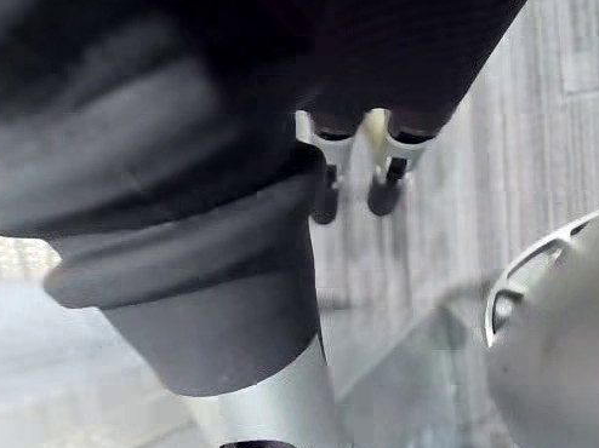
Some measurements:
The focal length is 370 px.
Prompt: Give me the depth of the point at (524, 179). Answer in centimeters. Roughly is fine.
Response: Its depth is about 58 cm.

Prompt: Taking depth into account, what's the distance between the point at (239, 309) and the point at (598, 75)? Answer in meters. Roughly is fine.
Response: The distance is about 0.74 m.

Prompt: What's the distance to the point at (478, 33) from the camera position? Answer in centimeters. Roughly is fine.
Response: I'd estimate 7 cm.

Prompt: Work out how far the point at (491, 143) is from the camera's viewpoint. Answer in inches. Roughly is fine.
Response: The point at (491, 143) sits about 23 in away.

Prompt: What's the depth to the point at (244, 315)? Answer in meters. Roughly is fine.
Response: It's roughly 0.07 m from the lens.

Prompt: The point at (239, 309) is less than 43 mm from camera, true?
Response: No.

